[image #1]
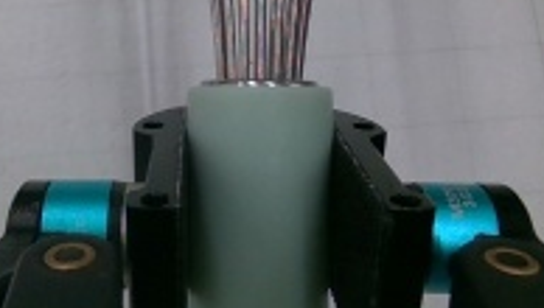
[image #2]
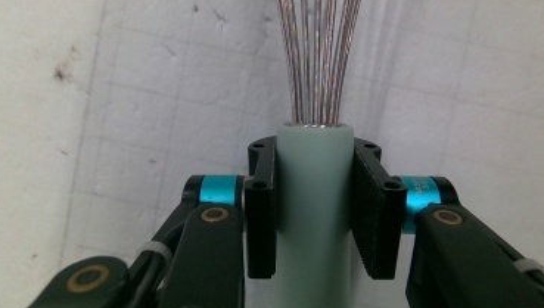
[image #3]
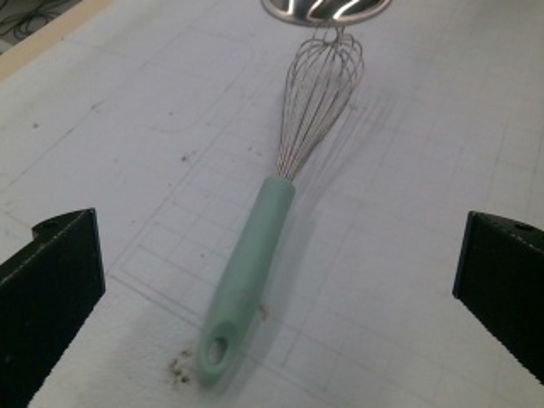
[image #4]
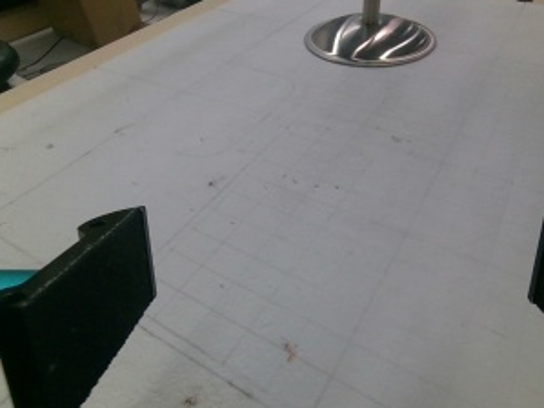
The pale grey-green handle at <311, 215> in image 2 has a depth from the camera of 3 in.
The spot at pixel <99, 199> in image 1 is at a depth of 3 in.
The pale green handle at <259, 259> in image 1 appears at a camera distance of 3 in.
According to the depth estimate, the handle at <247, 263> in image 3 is 8 in from the camera.
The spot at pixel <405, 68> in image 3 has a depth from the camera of 14 in.
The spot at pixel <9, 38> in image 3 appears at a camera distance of 63 in.
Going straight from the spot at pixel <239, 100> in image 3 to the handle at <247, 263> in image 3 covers 7 in.
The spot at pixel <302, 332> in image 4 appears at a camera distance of 8 in.
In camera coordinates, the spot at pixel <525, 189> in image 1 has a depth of 7 in.
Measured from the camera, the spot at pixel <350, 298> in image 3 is 9 in away.
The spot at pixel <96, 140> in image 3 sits 12 in from the camera.
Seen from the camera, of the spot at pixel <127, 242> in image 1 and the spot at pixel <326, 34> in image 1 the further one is the spot at pixel <326, 34> in image 1.
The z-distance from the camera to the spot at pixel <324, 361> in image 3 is 8 in.
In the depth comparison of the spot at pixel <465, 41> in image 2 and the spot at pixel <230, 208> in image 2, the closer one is the spot at pixel <230, 208> in image 2.
